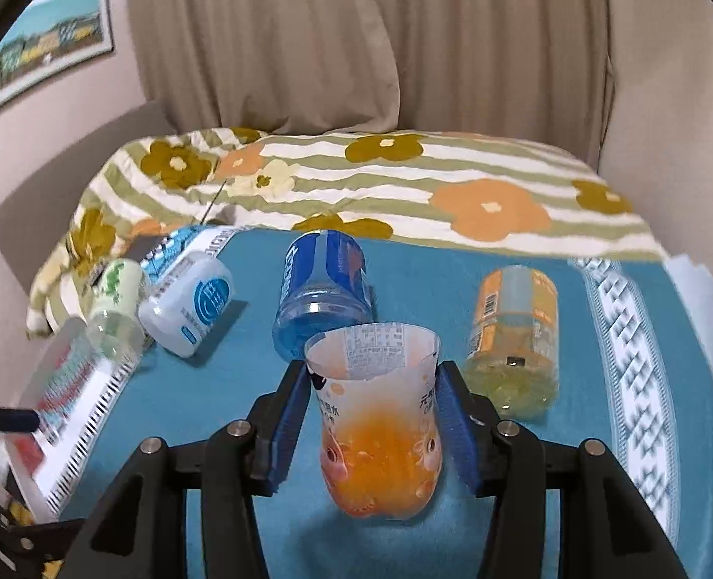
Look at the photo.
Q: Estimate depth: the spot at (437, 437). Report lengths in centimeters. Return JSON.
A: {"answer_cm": 11.4}
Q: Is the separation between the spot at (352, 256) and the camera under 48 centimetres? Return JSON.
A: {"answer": true}
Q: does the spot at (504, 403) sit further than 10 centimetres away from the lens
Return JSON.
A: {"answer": true}
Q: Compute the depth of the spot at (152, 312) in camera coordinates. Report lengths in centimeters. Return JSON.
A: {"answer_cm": 19.5}
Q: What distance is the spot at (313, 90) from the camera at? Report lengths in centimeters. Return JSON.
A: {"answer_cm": 110.3}
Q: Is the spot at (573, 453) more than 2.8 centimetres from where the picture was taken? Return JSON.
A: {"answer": true}
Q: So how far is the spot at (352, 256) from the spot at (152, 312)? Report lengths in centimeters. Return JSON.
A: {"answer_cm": 15.8}
